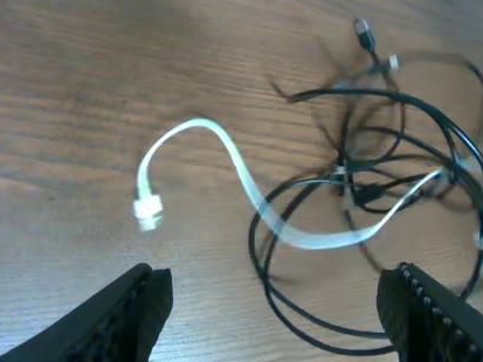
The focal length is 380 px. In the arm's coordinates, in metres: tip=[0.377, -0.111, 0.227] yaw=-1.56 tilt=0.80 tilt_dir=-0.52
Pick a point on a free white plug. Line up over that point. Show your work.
Free white plug: pixel (149, 211)
Spot straight below the gripper: (137, 247)
Error right in the picture ≈ 0.007 m
Error up in the picture ≈ 0.028 m
Picture right, in the arm's axes = (cos(yaw), sin(yaw)) = (cos(-1.56), sin(-1.56)) = (0.011, -1.000)
Picture up, in the arm's axes = (-sin(yaw), cos(yaw)) = (1.000, 0.011)
Move = error right × picture right + error up × picture up = 0.007 × (0.011, -1.000) + 0.028 × (1.000, 0.011) = (0.028, -0.007) m
Target = tip + move = (0.377, -0.111) + (0.028, -0.007) = (0.405, -0.118) m
Length of the move = √(0.028² + (-0.007)²) = 0.029 m
Already lined up (within 0.02 m)? 0.029 ≥ 0.02, so no
